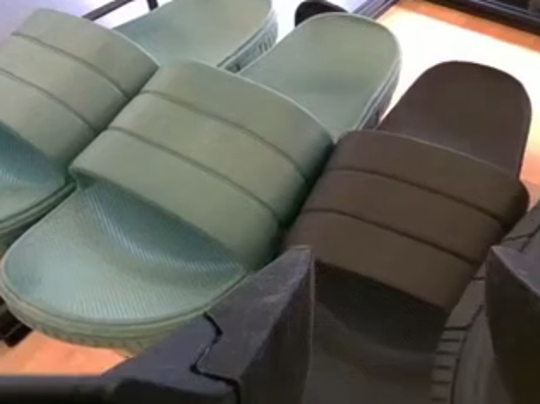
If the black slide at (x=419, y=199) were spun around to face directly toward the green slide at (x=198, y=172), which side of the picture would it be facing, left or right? left
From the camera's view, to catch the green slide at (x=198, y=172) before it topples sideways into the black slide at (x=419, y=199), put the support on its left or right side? right
